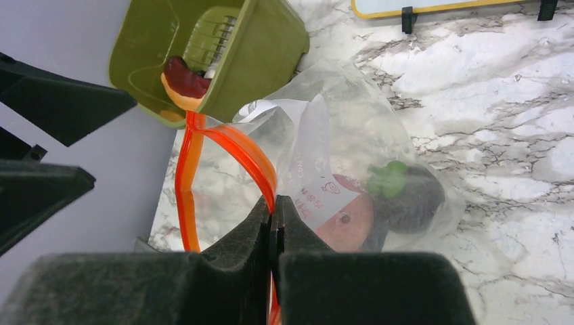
What's the range from the camera to the spot at (151, 25)? No need to be exact. Use a full sentence. From the lens, the spot at (151, 25) is about 629 mm away.
What's the range from the camera to the spot at (495, 26)? No need to be exact. Use a full sentence. From the lens, the spot at (495, 26) is about 352 mm away.
What's the range from the camera to the spot at (508, 39)? No need to be exact. Use a full sentence. From the lens, the spot at (508, 39) is about 341 mm away.
What's the range from the camera to the spot at (194, 77)? No need to be exact. Use a full sentence. From the lens, the spot at (194, 77) is about 556 mm away.
What's the range from the camera to the spot at (265, 59)? No need to be exact. Use a full sentence. From the lens, the spot at (265, 59) is about 435 mm away.
